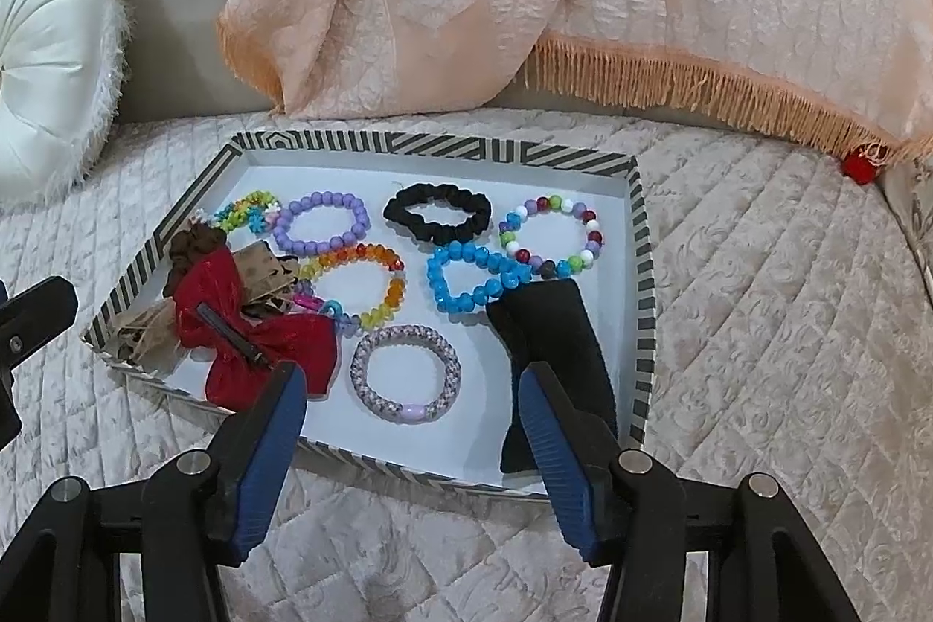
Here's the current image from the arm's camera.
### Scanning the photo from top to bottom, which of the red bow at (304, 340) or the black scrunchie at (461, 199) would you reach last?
The red bow.

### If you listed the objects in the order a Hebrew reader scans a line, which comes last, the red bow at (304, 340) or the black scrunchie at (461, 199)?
The red bow.

